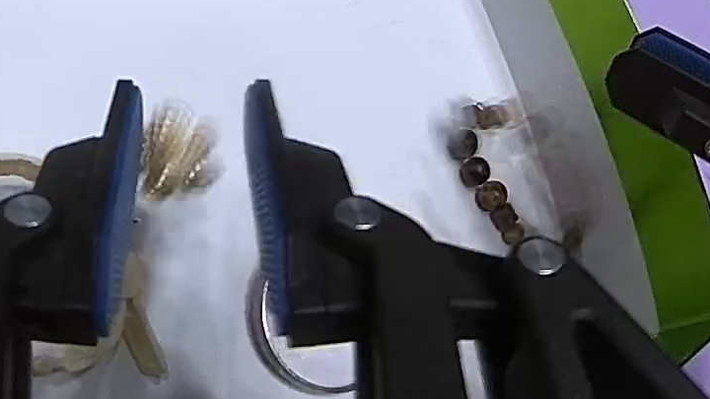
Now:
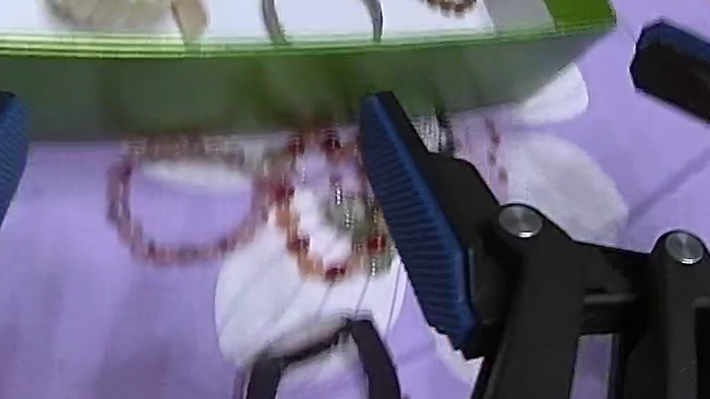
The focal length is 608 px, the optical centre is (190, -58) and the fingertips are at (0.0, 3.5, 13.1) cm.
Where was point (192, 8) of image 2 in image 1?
[144, 349]
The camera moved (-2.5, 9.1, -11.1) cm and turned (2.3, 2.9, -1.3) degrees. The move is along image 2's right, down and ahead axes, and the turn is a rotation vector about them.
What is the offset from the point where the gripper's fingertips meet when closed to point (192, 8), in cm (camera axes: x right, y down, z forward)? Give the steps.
In image 1: (144, 349)
Lens distortion: too large to triangulate
Depth: about 25.0 cm
Right of the camera = (x - centre x) * depth / focal length = (192 - 190) * 25.0 / 608 = 0.1 cm
Down from the camera = (y - centre y) * depth / focal length = (8 - (-58)) * 25.0 / 608 = 2.7 cm
Offset = (right, down, depth) - fingertips = (0.1, 2.7, 25.0) - (0.0, 3.5, 13.1) = (0.1, -0.8, 11.9) cm
Between the fingers? no
